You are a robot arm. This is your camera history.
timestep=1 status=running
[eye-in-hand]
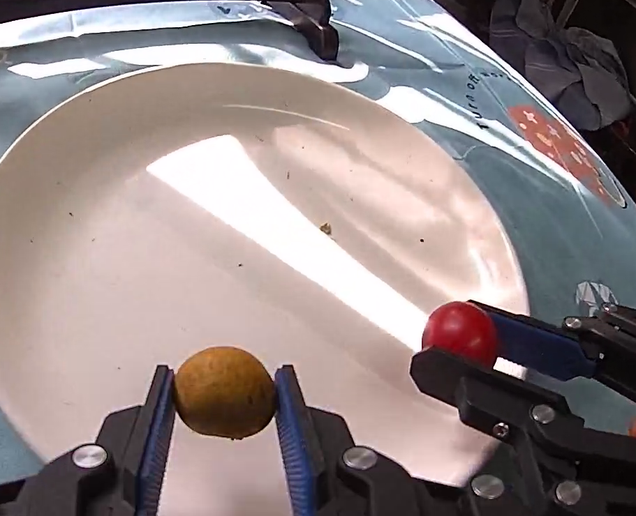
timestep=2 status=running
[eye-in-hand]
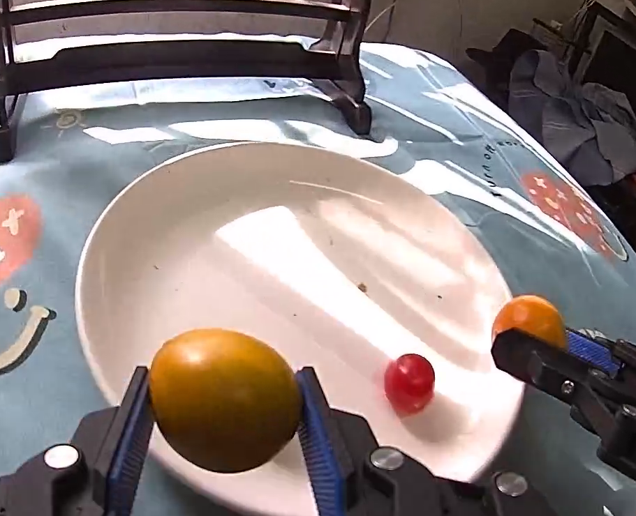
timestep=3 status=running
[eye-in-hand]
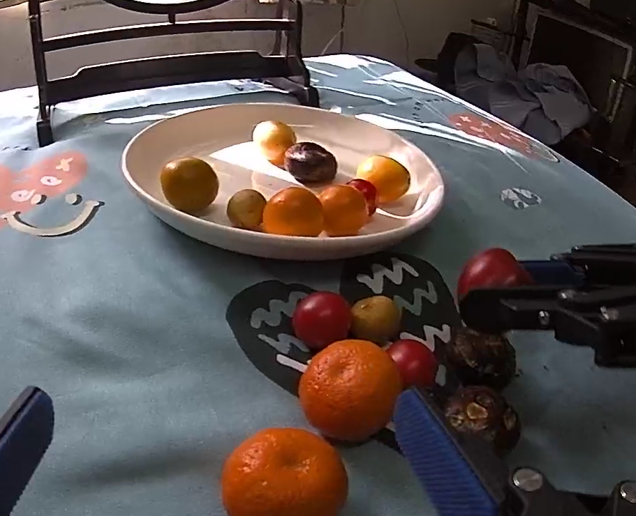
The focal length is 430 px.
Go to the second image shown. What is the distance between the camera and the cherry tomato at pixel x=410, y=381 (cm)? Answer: ~20.3 centimeters.
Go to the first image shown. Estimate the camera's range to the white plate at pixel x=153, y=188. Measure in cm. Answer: ~20.1 centimeters.
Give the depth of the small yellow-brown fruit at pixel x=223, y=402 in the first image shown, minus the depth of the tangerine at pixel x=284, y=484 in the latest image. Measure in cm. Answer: -2.5 centimeters.
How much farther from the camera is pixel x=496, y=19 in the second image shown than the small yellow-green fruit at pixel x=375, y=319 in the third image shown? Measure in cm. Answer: 95.7 centimeters.
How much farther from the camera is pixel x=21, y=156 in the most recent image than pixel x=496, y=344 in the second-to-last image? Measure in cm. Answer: 17.4 centimeters.
